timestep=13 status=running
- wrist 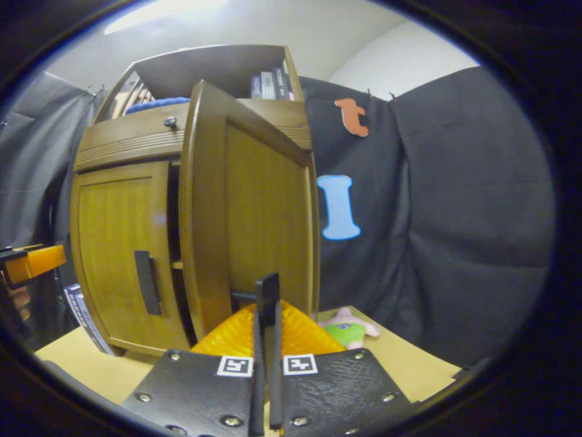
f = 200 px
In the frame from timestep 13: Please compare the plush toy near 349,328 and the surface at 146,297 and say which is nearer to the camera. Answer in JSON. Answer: {"result": "surface at 146,297"}
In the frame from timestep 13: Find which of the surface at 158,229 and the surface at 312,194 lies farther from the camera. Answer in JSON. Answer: {"result": "surface at 312,194"}
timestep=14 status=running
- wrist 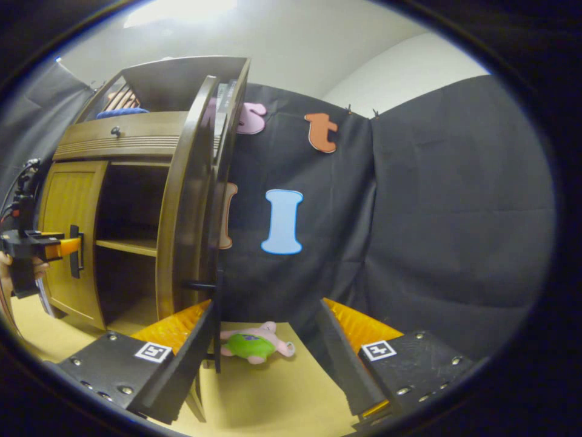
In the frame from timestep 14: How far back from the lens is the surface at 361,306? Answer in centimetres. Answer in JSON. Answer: {"result_cm": 87.7}
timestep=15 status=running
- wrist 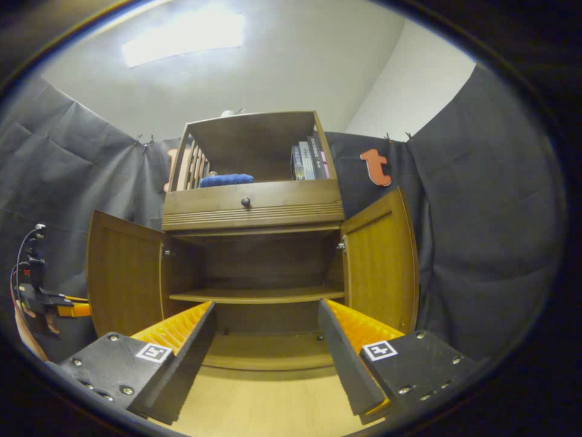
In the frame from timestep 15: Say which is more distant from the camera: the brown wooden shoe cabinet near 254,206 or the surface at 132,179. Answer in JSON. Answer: {"result": "surface at 132,179"}
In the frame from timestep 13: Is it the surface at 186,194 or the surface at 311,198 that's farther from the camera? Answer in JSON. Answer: {"result": "surface at 311,198"}
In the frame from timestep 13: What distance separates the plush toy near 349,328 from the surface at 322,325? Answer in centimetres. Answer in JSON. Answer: {"result_cm": 10.1}
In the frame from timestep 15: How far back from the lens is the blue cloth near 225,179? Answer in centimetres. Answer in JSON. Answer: {"result_cm": 60.2}
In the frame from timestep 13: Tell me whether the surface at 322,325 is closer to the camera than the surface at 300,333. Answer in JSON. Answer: {"result": false}
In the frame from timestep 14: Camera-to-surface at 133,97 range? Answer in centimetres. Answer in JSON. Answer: {"result_cm": 54.5}
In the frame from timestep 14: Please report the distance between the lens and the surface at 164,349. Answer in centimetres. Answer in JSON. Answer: {"result_cm": 5.6}
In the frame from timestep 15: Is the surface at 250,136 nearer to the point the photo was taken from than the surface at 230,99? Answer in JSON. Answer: {"result": true}
